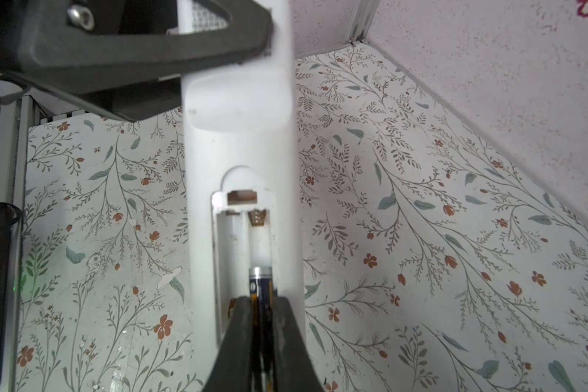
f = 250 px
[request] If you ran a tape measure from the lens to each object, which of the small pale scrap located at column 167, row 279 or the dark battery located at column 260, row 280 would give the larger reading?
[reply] the small pale scrap
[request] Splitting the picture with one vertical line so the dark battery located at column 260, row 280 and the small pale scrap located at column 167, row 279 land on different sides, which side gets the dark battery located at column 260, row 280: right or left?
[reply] right
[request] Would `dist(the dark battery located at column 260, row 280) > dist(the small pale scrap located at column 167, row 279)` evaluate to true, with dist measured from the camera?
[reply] no
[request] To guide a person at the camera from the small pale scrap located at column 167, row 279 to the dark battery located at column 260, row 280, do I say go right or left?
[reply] right
